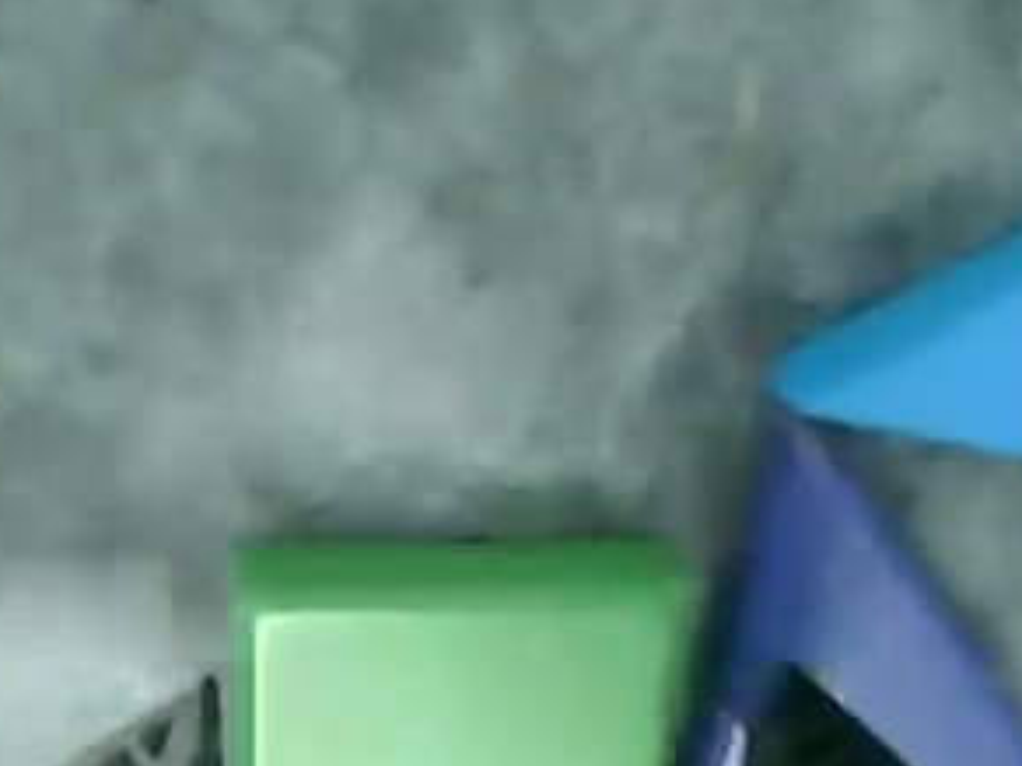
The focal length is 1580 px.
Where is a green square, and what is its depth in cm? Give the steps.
Location: (453, 708)
Edges: (232, 746), (666, 746)
Apparent size = 666 - 232 = 434 px
True size ≈ 3.4 cm
Distance from the camera = focal length × true size / apparent size = 1580 × 3.4 / 434 = 12.4 cm
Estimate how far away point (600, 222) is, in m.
0.113
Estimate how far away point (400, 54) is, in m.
0.106
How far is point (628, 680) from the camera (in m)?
0.120
